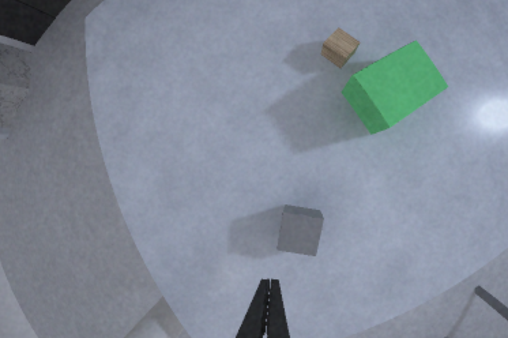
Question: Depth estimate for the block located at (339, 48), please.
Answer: about 0.189 m

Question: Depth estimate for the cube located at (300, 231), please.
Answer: about 0.208 m

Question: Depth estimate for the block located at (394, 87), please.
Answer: about 0.169 m

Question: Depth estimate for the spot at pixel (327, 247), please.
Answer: about 0.248 m

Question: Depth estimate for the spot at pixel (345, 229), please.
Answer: about 0.244 m

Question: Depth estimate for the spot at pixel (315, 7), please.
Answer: about 0.206 m

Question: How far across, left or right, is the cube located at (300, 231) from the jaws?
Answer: 0.021 m right

